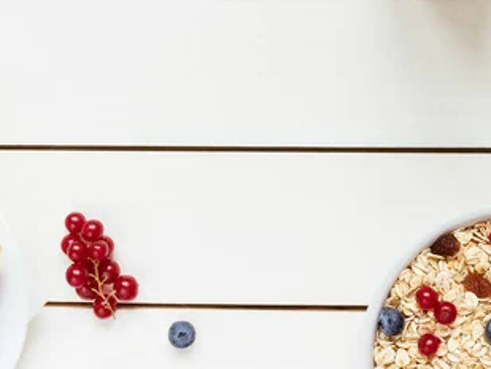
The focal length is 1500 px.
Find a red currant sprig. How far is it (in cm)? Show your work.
Location: (96, 266)
Edges: (70, 213), (116, 310)
Span in the image = √((116 − 70)² + (310 − 213)²) = 107 px
Real span ≈ 5.2 cm
Depth = focal length × real span ÷ span in the image = 1500 × 5.2 ÷ 107 = 72.9 cm
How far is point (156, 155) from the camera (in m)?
0.747
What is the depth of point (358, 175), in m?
0.745
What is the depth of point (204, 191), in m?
0.746
